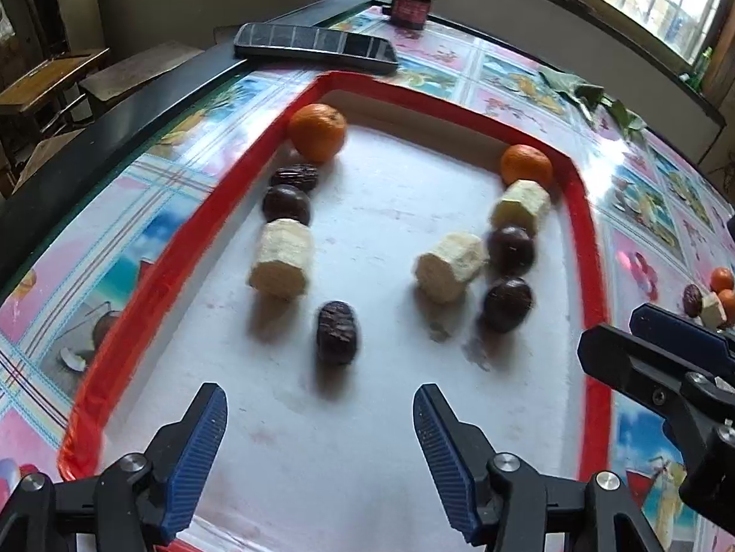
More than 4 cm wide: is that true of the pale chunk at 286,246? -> No
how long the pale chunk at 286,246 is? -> Looks like 3.4 cm.
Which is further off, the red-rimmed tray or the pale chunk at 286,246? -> The red-rimmed tray lies farther out.
